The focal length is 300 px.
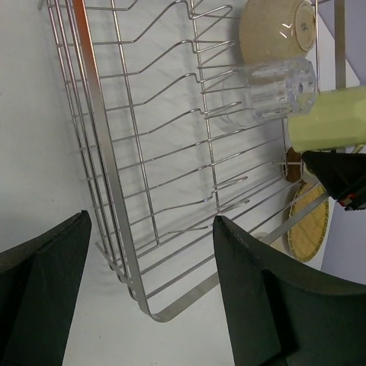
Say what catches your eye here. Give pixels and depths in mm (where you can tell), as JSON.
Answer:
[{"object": "upturned bowl", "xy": [278, 26], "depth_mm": 379}, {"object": "clear glass", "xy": [267, 91]}]

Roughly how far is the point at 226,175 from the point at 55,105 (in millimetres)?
267

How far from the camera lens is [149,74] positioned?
0.340 metres

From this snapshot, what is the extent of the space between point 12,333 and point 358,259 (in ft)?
2.727

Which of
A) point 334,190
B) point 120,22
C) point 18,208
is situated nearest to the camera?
point 18,208

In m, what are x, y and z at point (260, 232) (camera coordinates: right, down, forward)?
(0.137, 0.089, 0.540)

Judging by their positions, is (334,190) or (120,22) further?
(334,190)

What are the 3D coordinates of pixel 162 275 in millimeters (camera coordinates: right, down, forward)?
(-27, 121, 388)

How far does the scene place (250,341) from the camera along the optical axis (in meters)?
0.090

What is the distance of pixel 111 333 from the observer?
1.123 feet

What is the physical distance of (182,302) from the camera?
0.267m

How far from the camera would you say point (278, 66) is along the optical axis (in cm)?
33.8

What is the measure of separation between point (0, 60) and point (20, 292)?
0.763ft

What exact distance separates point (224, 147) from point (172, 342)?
0.288 meters

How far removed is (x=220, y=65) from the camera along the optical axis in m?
0.419

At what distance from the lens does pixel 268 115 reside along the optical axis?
0.381 metres

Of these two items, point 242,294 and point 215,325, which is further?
point 215,325

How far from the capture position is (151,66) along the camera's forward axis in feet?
1.117
